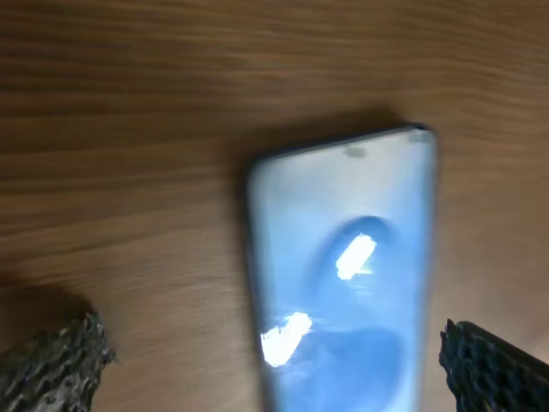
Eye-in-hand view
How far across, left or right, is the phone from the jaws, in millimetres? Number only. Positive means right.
21

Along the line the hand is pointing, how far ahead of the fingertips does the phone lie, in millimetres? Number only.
40

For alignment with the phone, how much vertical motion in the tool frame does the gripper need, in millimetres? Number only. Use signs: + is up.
22

